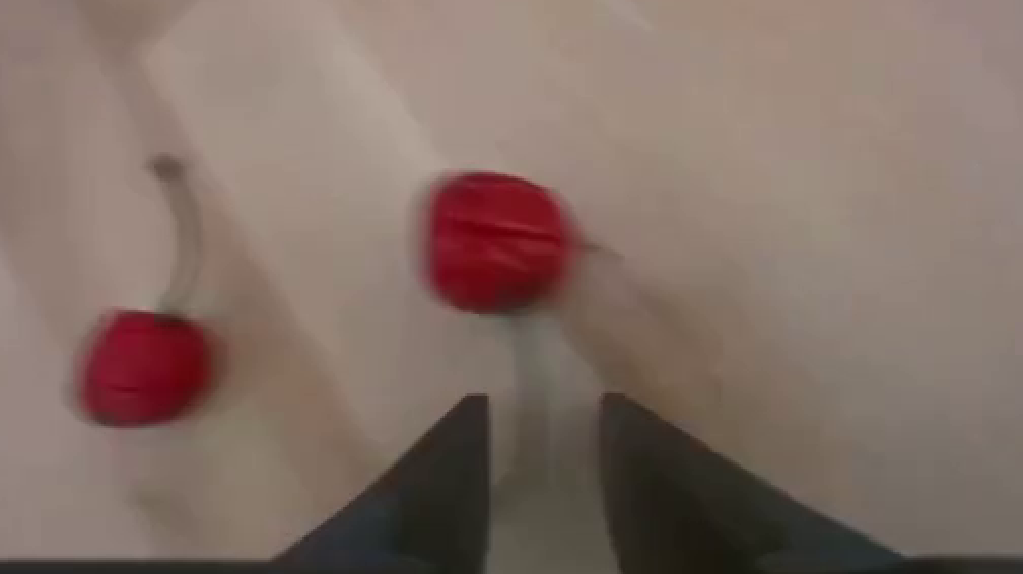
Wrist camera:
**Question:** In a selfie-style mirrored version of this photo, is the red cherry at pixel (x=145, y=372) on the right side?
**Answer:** yes

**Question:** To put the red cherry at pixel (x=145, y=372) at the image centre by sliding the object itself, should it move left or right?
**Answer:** right

